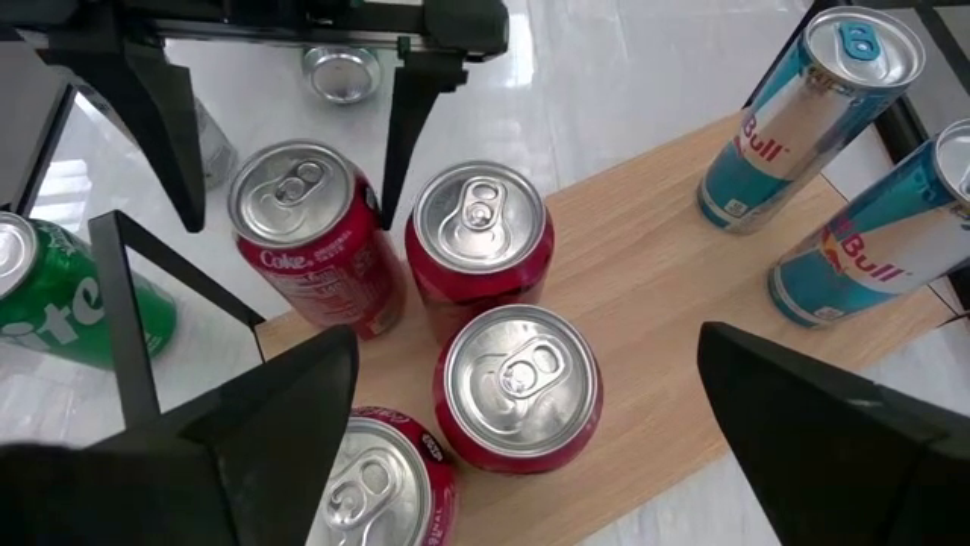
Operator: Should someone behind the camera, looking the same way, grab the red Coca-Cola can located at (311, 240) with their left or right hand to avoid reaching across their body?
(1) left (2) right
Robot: (1) left
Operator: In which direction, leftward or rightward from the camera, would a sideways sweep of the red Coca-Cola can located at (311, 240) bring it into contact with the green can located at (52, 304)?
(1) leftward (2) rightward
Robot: (1) leftward
